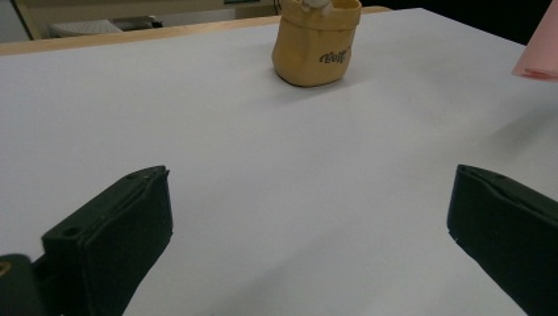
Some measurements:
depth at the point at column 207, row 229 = 6 in.
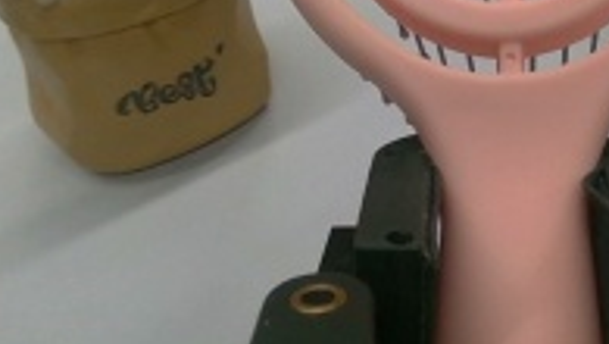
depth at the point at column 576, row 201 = 3 in.
